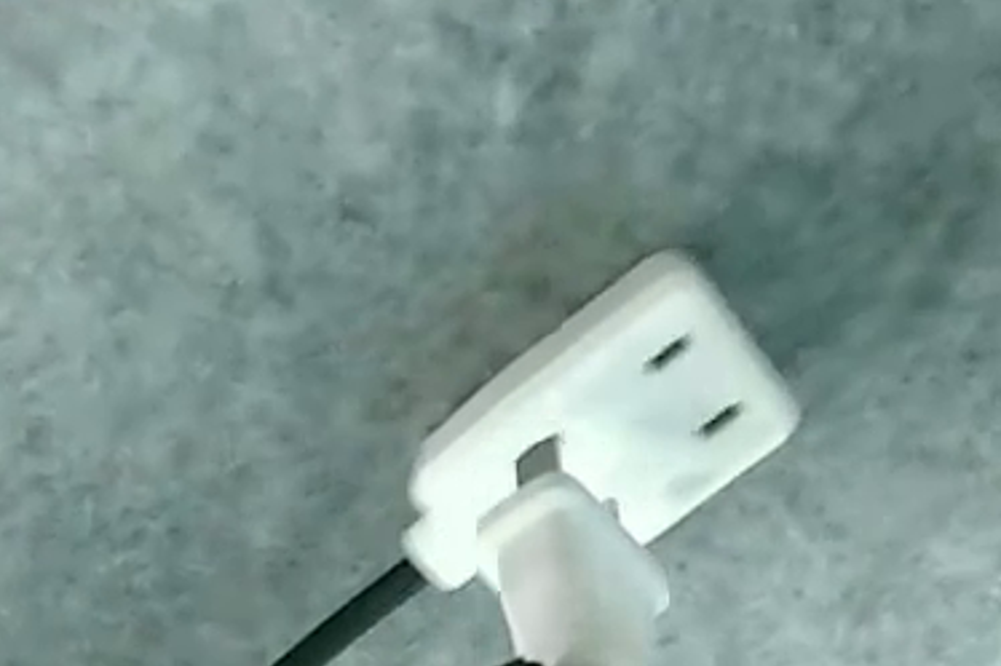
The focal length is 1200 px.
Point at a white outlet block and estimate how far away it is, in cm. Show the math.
Pixel: (657, 394)
Opposite edges: (517, 363), (649, 538)
Size in the image = √((649 - 517)² + (538 - 363)²) = 219 px
True size ≈ 3.1 cm
Depth = focal length · true size / size in the image = 1200 · 3.1 / 219 = 17.0 cm
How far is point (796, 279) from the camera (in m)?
0.18
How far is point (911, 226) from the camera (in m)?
0.18
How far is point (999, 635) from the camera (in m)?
0.21
